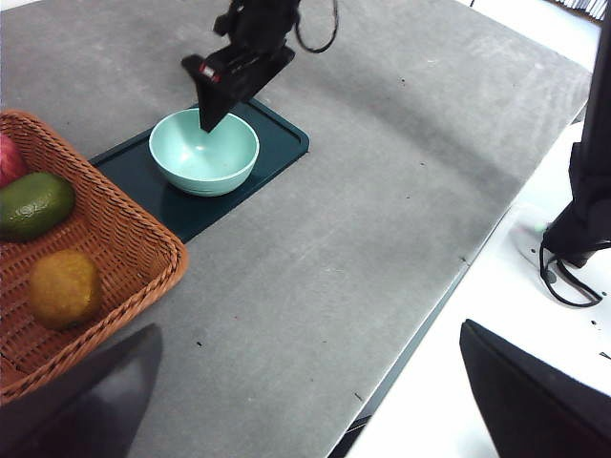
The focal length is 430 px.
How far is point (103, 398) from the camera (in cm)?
9.4
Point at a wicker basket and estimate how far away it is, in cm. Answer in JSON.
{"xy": [125, 248], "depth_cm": 43.6}
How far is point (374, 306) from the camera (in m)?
0.469
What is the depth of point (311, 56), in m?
0.741
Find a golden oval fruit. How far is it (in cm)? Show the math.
Pixel: (63, 287)
Edge pixels: (54, 253), (73, 325)
Size in pixels = √((73 − 54)² + (325 − 253)²) = 74 px
Real size ≈ 6.6 cm
Distance from the camera = focal length × real size ÷ size in pixels = 430 × 6.6 ÷ 74 = 38.4 cm
